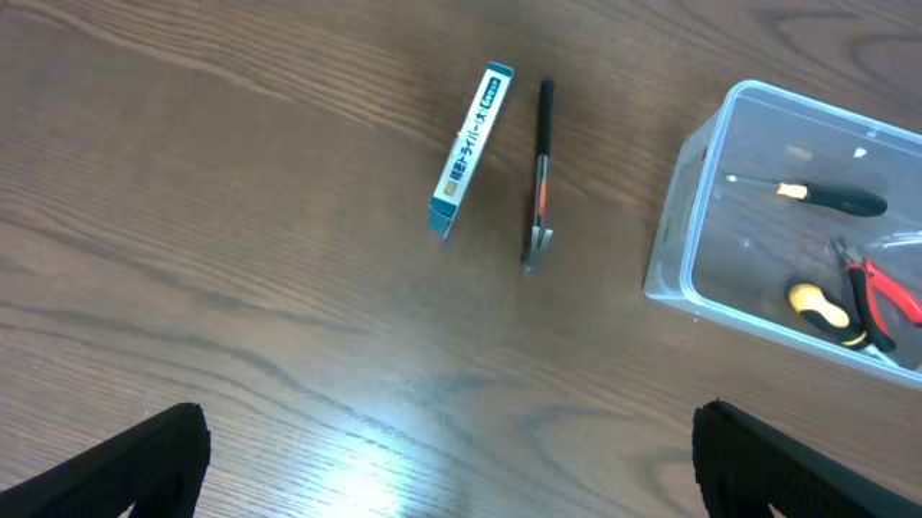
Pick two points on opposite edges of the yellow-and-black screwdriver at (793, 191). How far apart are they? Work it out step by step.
Actual size ≈ 15.2 cm
Edge pixels: (728, 181), (886, 207)
Size in the image = sqrt((886 - 728)^2 + (207 - 181)^2) = 160 px
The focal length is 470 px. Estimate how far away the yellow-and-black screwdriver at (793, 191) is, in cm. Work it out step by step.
Distance = focal length * actual size / size in the image = 470 * 15.2 / 160 = 44.6 cm
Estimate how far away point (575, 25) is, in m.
0.47
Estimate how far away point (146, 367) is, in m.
0.40
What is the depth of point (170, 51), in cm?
44.4
